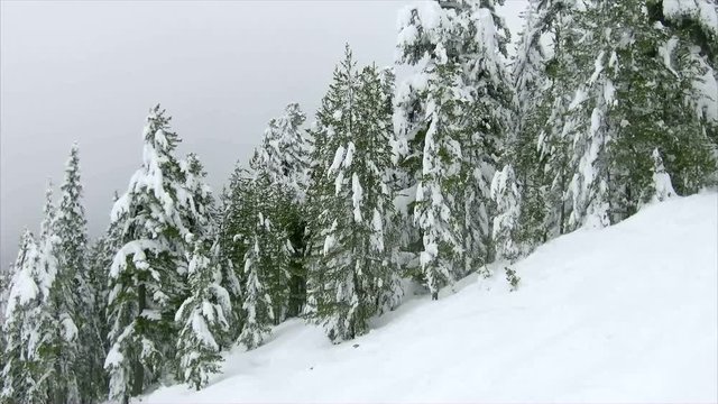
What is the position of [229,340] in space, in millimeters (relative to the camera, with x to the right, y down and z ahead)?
(-7214, 7714, 31250)

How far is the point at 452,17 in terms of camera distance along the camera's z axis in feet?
75.8

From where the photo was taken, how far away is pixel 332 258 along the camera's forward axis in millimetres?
22734

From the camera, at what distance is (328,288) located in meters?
22.8

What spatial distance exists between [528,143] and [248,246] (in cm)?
1668

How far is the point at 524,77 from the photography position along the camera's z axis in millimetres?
31828

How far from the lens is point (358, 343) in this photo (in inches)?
788

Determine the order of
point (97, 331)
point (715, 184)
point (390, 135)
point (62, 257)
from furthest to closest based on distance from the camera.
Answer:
point (97, 331)
point (62, 257)
point (390, 135)
point (715, 184)

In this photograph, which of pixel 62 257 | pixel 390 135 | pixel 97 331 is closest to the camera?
pixel 390 135

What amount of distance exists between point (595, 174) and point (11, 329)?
3159 centimetres

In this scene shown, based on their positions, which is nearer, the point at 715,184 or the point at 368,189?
the point at 715,184

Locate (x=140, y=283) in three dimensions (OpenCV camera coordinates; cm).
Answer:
(-969, 361, 2494)

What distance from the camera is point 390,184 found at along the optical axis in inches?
984

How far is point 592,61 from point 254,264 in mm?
19916

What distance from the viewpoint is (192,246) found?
77.6 ft

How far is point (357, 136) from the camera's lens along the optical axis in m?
22.6

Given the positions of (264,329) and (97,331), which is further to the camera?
(97,331)

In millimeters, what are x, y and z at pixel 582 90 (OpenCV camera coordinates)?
(7863, -3921, 19719)

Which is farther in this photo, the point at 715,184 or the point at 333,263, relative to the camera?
the point at 333,263

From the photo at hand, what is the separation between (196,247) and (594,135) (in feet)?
49.1

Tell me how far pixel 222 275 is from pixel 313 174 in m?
10.2

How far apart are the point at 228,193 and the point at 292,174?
512 cm

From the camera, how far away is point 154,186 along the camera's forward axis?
949 inches
